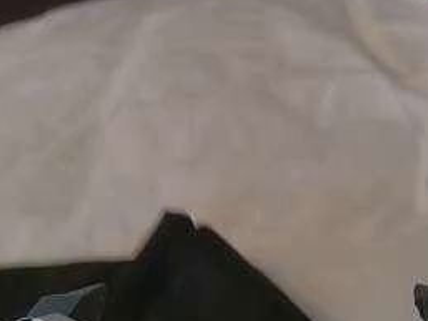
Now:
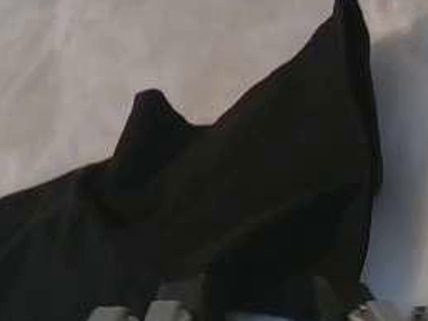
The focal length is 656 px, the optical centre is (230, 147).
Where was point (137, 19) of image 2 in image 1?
[187, 114]
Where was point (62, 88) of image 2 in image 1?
[95, 165]
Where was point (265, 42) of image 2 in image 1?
[306, 184]
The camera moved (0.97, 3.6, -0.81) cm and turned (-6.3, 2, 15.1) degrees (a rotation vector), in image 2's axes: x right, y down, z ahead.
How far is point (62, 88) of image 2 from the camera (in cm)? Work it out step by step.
Same point in image 1: (95, 165)
Lens distortion: small
Corrected for the turn = (95, 165) rotated by (6.3, -2, -15.1) degrees = (71, 131)
Shift in y = 131 − 88 = 43 px
Pixels from centre = 131 − 147 = -16 px
Depth = (focal length × move down − pixels from centre × move ahead) ÷ shift = (656 × 3.6 − (-16) × (-0.81)) ÷ 43 = (2361.6 − 12.96) ÷ 43 = 2348.64 ÷ 43 = 54.6 cm
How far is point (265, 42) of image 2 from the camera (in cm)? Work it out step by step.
Same point in image 1: (306, 184)
Lens distortion: small
Corrected for the turn = (306, 184) rotated by (6.3, -2, -15.1) degrees = (281, 95)
Shift in y = 95 − 42 = 53 px
Pixels from centre = 95 − 147 = -52 px
Depth = (focal length × move down − pixels from centre × move ahead) ÷ shift = (656 × 3.6 − (-52) × (-0.81)) ÷ 53 = (2361.6 − 42.12) ÷ 53 = 2319.48 ÷ 53 = 43.8 cm
